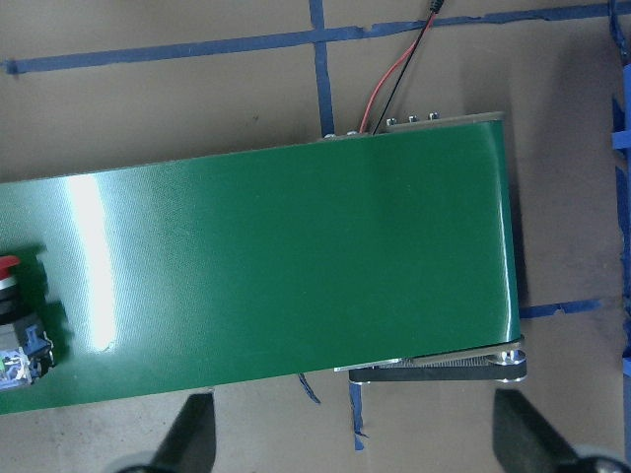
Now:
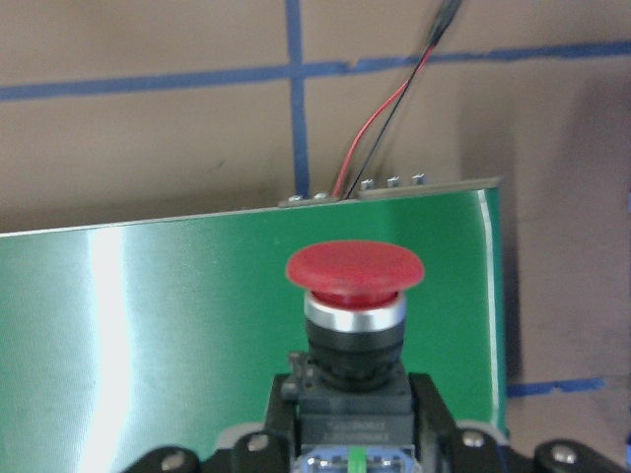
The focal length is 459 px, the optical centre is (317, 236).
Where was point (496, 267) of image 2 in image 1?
[505, 185]
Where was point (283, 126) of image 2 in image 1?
[309, 84]
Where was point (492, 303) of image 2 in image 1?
[503, 216]
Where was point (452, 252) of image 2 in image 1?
[467, 173]
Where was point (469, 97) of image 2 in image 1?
[469, 54]
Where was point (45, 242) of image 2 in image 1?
[117, 176]
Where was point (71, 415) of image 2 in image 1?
[140, 332]
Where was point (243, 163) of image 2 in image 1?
[275, 117]
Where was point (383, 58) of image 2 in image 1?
[394, 23]
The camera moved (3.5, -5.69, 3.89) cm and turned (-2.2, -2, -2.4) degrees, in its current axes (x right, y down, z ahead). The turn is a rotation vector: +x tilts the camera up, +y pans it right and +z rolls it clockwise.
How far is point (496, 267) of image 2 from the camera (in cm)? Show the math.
Same point in image 1: (505, 185)
Lens distortion: small
With the camera's turn undone = (505, 185) rotated by (2.2, 2, 2.4) degrees = (527, 175)
Parallax in y = 175 - 267 = -92 px
Pixels from centre = 175 - 236 = -61 px
Depth = (focal length × move down - pixels from centre × move ahead) / parallax = (459 × (-5.69) - (-61) × 3.89) / (-92) = (-2611.71 - (-237.29)) / (-92) = -2374.42 / (-92) = 25.8 cm
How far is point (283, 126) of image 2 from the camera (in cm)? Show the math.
Same point in image 1: (309, 84)
Lens distortion: small
With the camera's turn undone = (309, 84) rotated by (2.2, 2, 2.4) degrees = (332, 64)
Parallax in y = 64 - 126 = -62 px
Pixels from centre = 64 - 236 = -172 px
Depth = (focal length × move down - pixels from centre × move ahead) / parallax = (459 × (-5.69) - (-172) × 3.89) / (-62) = (-2611.71 - (-669.08)) / (-62) = -1942.63 / (-62) = 31.3 cm
